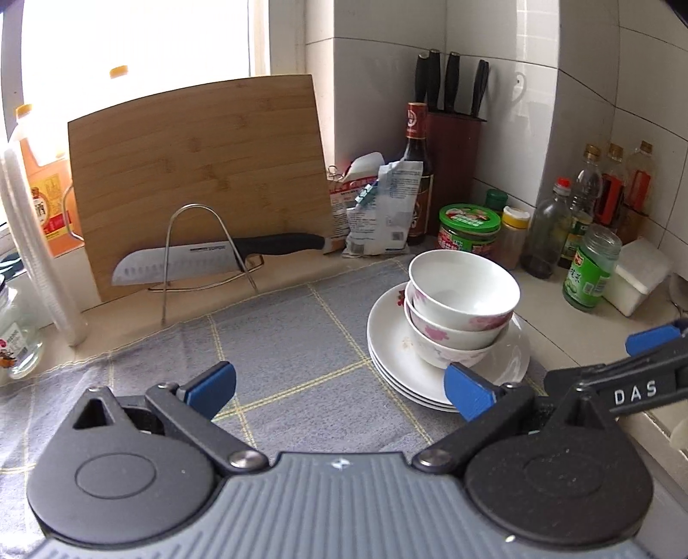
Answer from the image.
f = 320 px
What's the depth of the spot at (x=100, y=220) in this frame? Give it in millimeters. 316
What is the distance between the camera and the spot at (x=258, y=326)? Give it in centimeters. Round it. 39
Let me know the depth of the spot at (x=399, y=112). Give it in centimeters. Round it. 52
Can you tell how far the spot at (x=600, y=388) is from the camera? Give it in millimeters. 102
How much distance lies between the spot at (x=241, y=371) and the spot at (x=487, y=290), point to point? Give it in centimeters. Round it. 28
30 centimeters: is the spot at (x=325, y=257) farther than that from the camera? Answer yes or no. Yes
